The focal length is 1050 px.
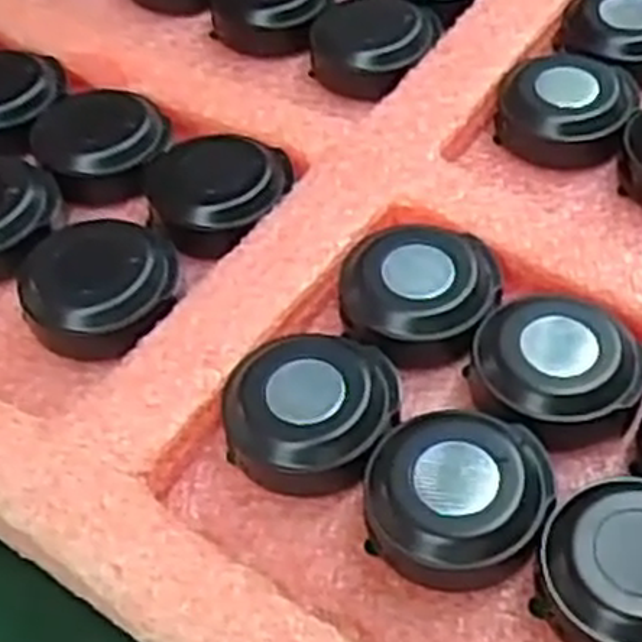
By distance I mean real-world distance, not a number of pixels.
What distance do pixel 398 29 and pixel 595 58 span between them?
4.6 cm

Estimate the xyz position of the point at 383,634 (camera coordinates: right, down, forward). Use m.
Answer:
(0.010, 0.050, 0.167)

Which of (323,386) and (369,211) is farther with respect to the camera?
(369,211)

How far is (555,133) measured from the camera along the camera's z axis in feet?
0.746

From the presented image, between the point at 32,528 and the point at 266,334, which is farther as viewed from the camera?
the point at 266,334

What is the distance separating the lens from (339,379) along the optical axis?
185 mm

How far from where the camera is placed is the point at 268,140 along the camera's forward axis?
0.230 metres

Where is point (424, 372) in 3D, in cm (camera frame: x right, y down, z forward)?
(2.0, 1.0, 19.9)

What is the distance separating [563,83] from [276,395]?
10.4 cm

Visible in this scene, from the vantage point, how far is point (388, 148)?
0.736 feet

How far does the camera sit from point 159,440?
0.180m

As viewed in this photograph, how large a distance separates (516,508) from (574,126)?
0.321 ft

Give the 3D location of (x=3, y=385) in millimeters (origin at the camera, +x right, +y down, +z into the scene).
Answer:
(-61, 12, 203)

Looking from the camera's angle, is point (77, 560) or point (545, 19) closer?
point (77, 560)

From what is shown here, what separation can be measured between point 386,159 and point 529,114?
34 millimetres

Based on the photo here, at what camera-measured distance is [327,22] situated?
0.845 ft

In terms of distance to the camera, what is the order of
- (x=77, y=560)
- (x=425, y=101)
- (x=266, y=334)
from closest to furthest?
(x=77, y=560) → (x=266, y=334) → (x=425, y=101)

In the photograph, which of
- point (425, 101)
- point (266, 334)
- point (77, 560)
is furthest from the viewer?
point (425, 101)

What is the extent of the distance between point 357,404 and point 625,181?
0.286 feet

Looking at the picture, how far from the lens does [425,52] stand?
0.246 meters

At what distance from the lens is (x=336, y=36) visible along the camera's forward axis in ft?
0.831

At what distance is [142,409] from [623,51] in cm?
14.1

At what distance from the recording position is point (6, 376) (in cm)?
20.4
